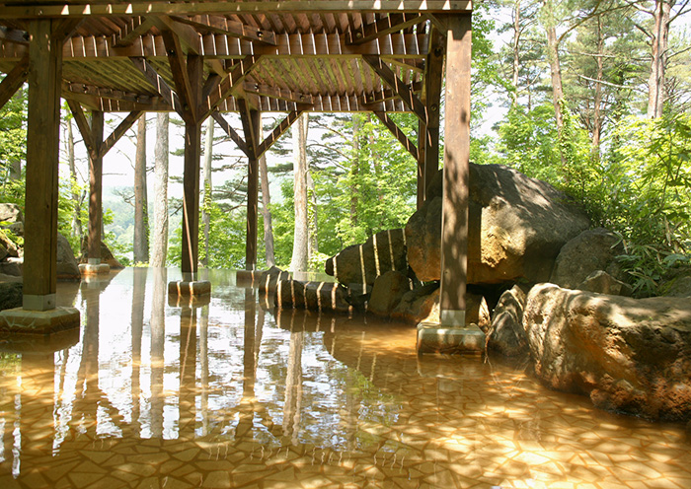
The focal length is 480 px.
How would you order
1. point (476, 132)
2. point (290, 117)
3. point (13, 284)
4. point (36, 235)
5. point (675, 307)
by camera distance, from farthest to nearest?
point (476, 132) > point (290, 117) > point (13, 284) > point (36, 235) > point (675, 307)

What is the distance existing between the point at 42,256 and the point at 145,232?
60.5 feet

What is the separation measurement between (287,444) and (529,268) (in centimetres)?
404

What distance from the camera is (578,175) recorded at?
6.79 meters

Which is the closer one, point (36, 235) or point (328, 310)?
point (36, 235)

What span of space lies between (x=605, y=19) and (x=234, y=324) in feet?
71.7

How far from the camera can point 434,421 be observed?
9.72ft

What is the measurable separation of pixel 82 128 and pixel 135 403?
920 cm

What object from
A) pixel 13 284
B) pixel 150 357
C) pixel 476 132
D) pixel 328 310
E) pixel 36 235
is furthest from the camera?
pixel 476 132

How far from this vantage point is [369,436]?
2686 mm

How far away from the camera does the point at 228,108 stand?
10984mm

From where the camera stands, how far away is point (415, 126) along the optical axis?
18172 mm

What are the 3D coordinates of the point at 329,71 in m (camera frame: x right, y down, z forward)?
(-0.29, -3.14, 8.77)

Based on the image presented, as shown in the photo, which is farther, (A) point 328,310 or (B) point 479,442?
(A) point 328,310

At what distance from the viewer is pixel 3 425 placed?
2678 mm

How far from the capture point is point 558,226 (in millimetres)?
5828

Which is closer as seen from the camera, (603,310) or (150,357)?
(603,310)

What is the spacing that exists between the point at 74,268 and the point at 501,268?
8.63 m

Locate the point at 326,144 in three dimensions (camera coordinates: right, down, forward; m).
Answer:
(-0.96, -4.98, 24.08)

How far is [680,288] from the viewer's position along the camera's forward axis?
433 centimetres

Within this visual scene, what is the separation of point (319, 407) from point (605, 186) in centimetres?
524

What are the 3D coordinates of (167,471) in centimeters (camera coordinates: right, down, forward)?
(-82, 104, 222)

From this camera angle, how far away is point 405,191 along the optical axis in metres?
18.6
